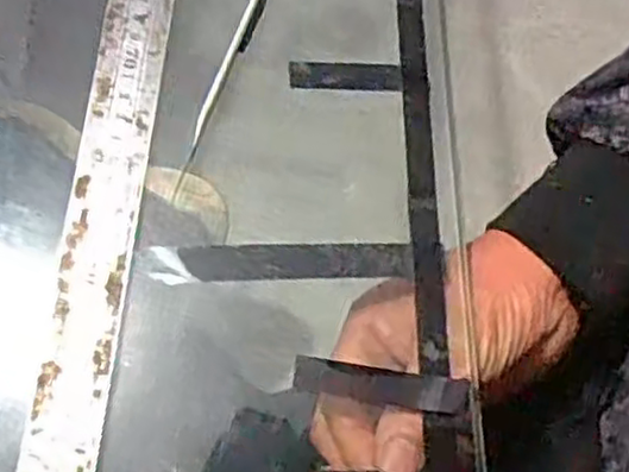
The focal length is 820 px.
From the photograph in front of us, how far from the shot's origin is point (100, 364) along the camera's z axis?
318mm

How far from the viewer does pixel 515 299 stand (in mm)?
355

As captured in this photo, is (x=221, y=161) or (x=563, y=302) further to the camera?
(x=221, y=161)

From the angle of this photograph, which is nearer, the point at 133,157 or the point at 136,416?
the point at 136,416

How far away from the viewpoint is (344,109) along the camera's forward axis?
3.830 ft

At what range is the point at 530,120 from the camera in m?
1.176

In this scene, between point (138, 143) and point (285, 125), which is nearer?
point (138, 143)

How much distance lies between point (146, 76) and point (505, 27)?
952mm

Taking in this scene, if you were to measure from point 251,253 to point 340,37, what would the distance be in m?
0.915

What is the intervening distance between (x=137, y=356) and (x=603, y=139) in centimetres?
22.7

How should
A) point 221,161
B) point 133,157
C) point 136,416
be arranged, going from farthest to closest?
point 221,161, point 133,157, point 136,416

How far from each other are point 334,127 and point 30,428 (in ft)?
2.964

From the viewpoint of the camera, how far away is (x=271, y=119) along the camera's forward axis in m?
1.158

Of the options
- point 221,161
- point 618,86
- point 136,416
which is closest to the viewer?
point 136,416

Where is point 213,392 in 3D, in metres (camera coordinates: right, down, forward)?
(-0.041, 0.063, 0.327)

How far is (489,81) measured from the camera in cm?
116.1

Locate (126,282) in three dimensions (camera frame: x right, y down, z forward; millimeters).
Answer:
(-76, 19, 328)

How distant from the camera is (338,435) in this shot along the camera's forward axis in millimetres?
345

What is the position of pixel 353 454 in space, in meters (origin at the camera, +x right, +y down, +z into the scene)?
(0.016, 0.092, 0.342)

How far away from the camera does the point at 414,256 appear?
1.167 feet

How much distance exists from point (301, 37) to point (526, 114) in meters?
0.337

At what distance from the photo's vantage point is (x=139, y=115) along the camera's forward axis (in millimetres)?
354
